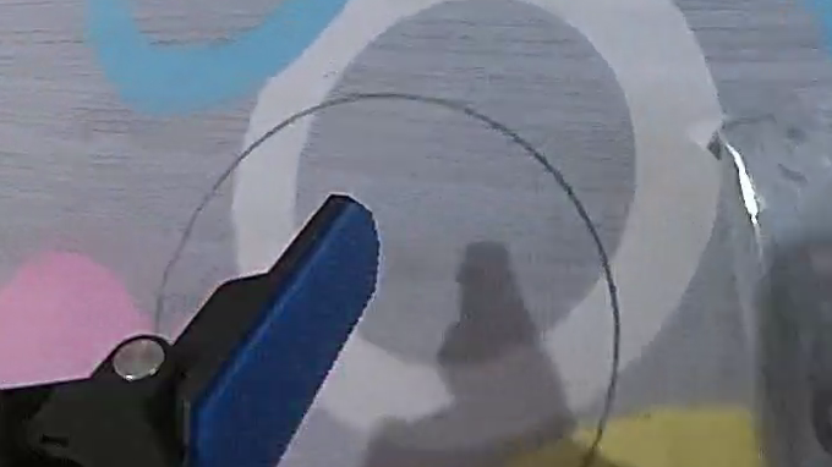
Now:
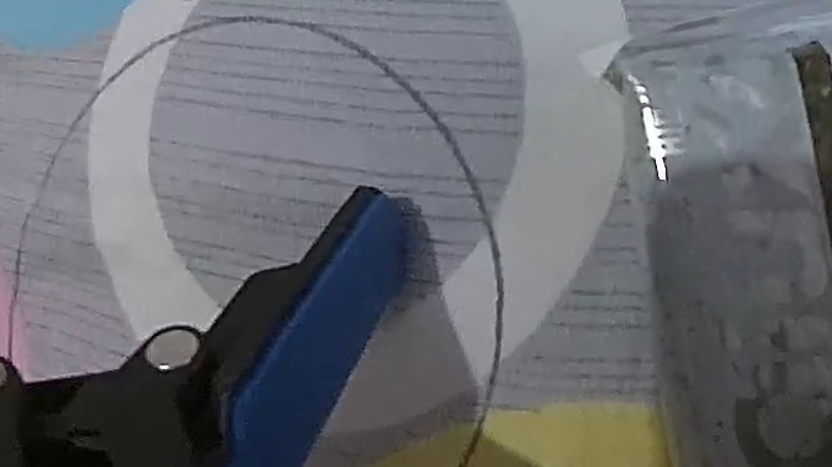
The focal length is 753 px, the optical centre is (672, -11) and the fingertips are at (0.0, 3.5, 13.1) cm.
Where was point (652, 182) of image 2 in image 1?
[746, 231]
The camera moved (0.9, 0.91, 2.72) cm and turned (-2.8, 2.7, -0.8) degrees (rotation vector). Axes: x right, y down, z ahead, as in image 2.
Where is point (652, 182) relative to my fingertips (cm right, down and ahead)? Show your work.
In image 1: (746, 231)
Lens distortion: small
Without the rotation = (746, 231) rotated by (2.8, -2.7, 0.8) degrees = (706, 191)
Parallax in x = 706 - 652 = 54 px
Pixels from centre = 706 - 672 = 34 px
Depth = (focal length * move right - pixels from centre * move ahead) / parallax = (753 * 0.9 - 34 * 2.72) / 54 = (677.7 - 92.48) / 54 = 585.22 / 54 = 10.8 cm
Right of the camera = (x - centre x) * depth / focal length = (652 - 672) * 10.8 / 753 = -0.3 cm
Down from the camera = (y - centre y) * depth / focal length = (182 - (-11)) * 10.8 / 753 = 2.8 cm
Offset = (right, down, depth) - fingertips = (-0.3, 2.8, 10.8) - (0.0, 3.5, 13.1) = (-0.3, -0.7, -2.3) cm
Is that point where the fingertips would close? maybe
